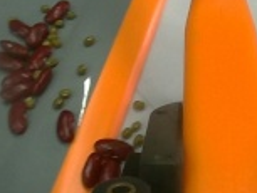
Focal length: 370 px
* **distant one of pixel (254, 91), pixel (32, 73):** pixel (32, 73)
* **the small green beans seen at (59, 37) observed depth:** 20.1 cm
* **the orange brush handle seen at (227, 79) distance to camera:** 9.4 cm
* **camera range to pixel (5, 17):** 21.5 cm
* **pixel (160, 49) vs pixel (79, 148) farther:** pixel (160, 49)
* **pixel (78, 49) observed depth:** 19.5 cm
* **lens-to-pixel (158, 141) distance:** 8.5 cm
